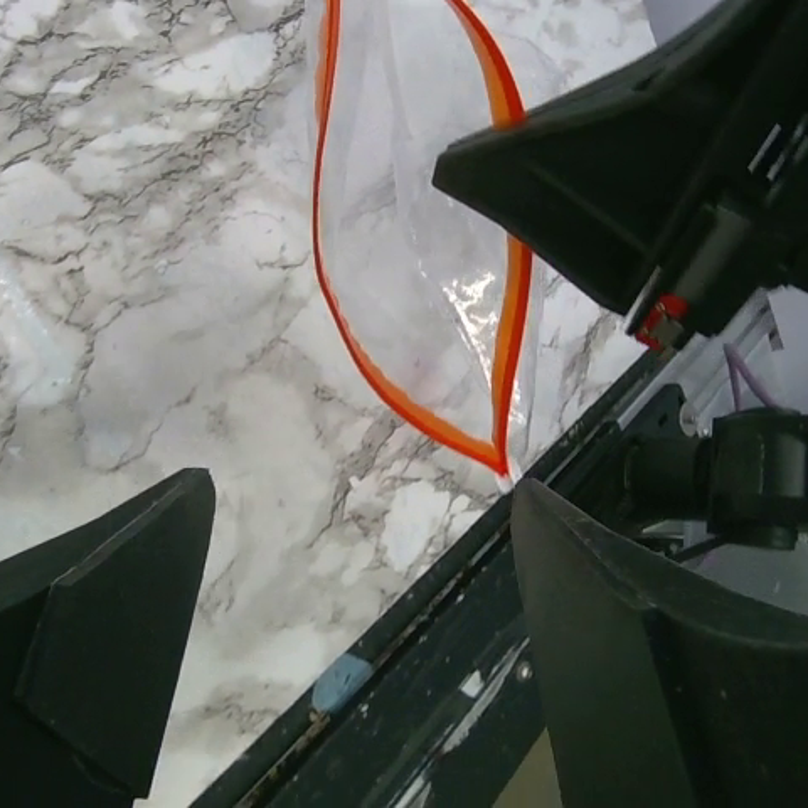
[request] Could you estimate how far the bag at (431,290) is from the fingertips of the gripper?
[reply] Around 272 millimeters
